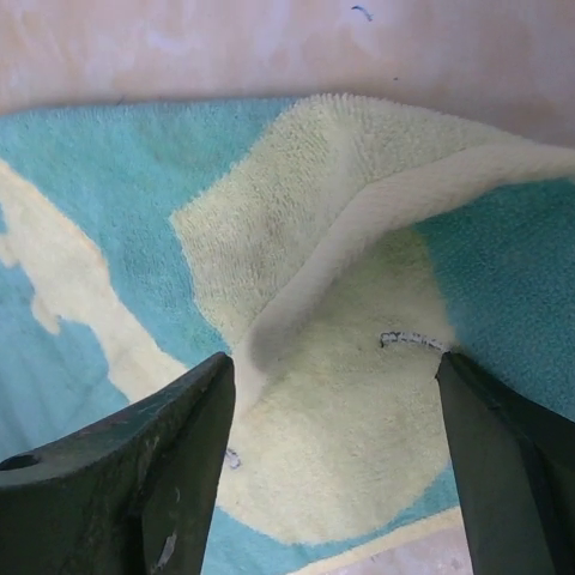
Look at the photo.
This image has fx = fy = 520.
the yellow-and-teal towel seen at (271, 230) left or right of hand: left
jaw tips to the yellow-and-teal towel forward along the approach axis (m): 0.039
